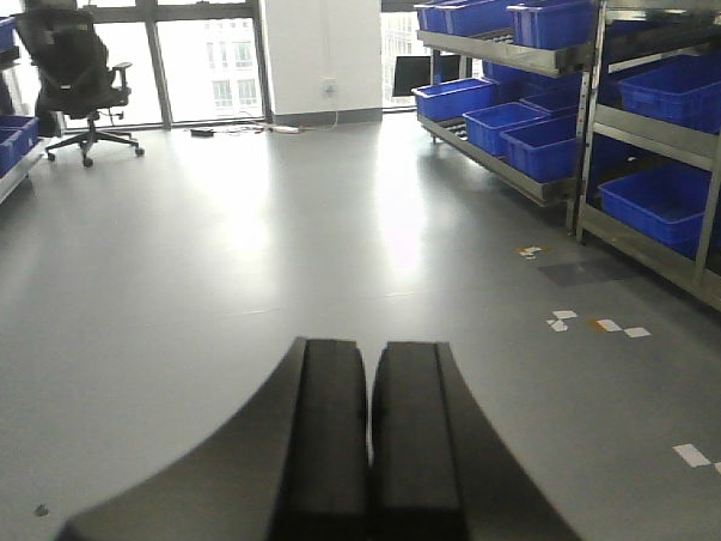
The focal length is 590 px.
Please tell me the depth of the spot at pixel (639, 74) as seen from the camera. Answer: 7.2 feet
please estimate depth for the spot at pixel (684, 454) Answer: 4.5 feet
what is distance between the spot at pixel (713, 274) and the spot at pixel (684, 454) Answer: 2.0 feet
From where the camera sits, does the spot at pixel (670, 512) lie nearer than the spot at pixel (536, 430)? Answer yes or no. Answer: yes
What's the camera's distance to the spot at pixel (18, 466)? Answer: 4.5 feet
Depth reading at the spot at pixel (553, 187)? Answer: 7.9 feet
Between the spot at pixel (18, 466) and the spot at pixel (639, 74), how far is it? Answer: 7.6 feet
